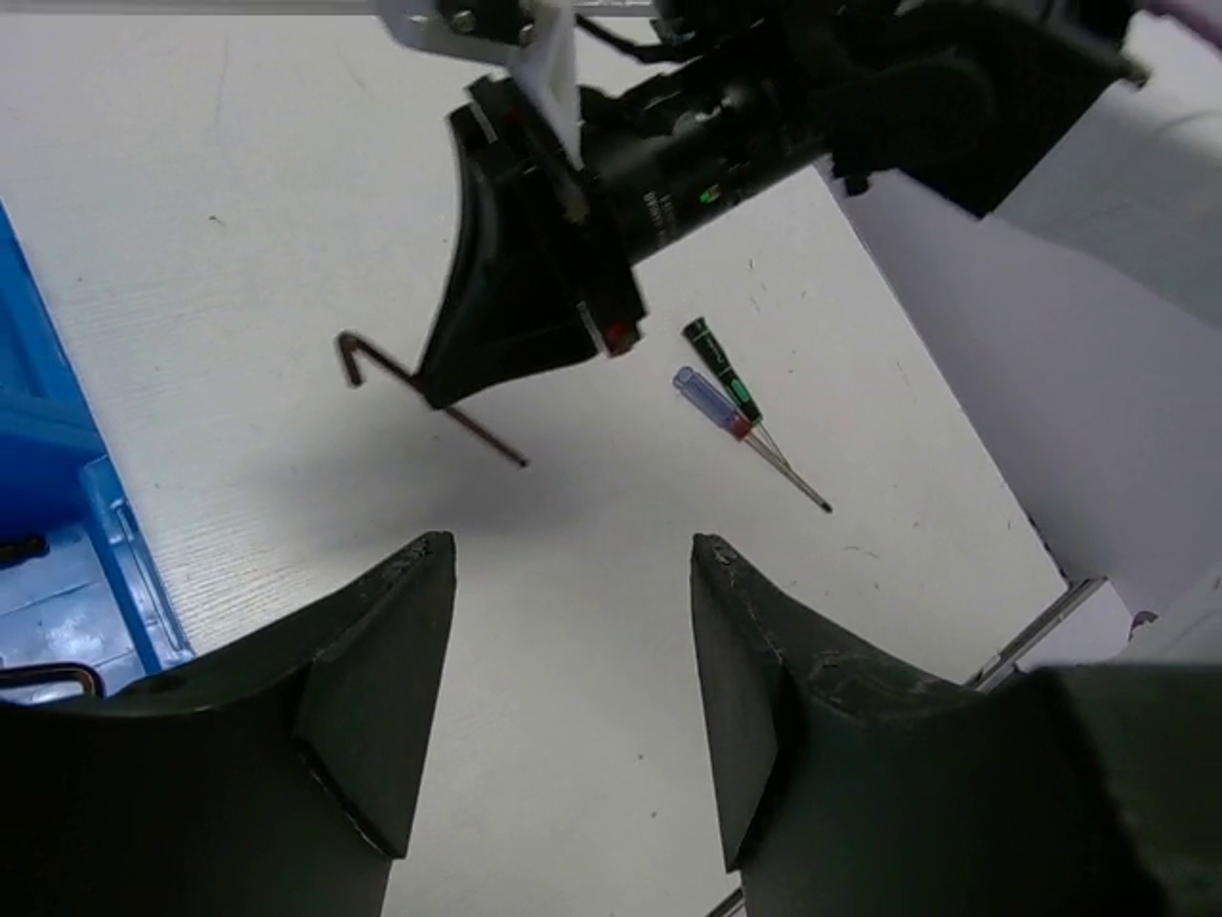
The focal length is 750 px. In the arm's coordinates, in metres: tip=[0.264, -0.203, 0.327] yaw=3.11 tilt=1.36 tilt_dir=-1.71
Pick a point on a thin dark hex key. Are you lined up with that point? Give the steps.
Thin dark hex key: pixel (506, 449)
Going straight down, the gripper lands at: (328, 722)
Offset right in the picture: about 0.087 m
Offset up in the picture: about 0.182 m
Picture right, in the arm's axes = (cos(yaw), sin(yaw)) = (cos(3.11), sin(3.11)) = (-1.000, 0.032)
Picture up, in the arm's axes = (-sin(yaw), cos(yaw)) = (-0.032, -1.000)
Move = offset right * picture right + offset up * picture up = 0.087 * (-1.000, 0.032) + 0.182 * (-0.032, -1.000) = (-0.093, -0.179) m
Goal = tip + move = (0.264, -0.203) + (-0.093, -0.179) = (0.171, -0.382) m
Length of the move = sqrt((-0.093)^2 + (-0.179)^2) = 0.202 m
Lined up (within 0.02 m)? 0.202 >= 0.02, so no
